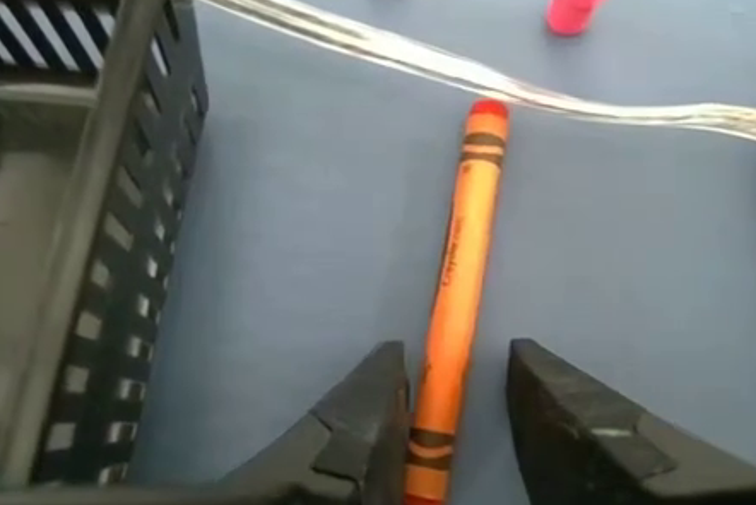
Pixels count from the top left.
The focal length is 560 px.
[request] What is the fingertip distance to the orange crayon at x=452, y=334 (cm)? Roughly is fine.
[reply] 1 centimeter.
